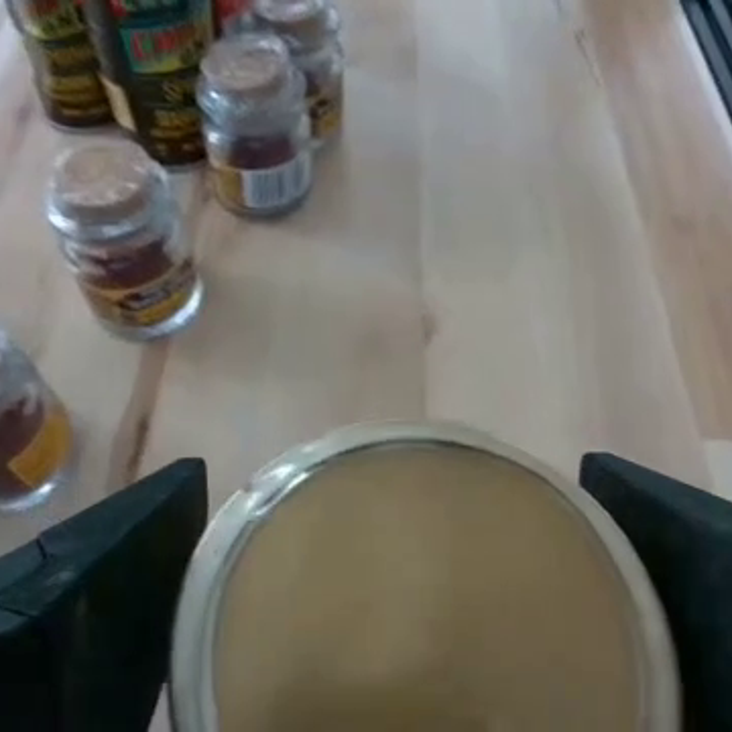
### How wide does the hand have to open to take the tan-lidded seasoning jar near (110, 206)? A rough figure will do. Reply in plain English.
Side to side, the width of the tan-lidded seasoning jar near (110, 206) is about 4 centimetres.

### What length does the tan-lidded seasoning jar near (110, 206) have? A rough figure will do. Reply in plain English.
Measured along its longest side, the tan-lidded seasoning jar near (110, 206) is about 7 centimetres.

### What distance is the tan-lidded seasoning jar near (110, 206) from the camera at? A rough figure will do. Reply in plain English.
The distance between the lens and the tan-lidded seasoning jar near (110, 206) is 19 centimetres.

